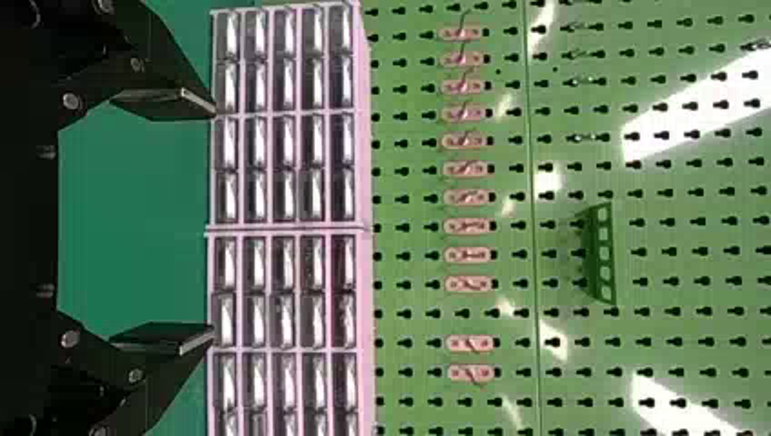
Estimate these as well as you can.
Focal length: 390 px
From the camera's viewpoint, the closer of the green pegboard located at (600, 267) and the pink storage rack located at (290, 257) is the pink storage rack.
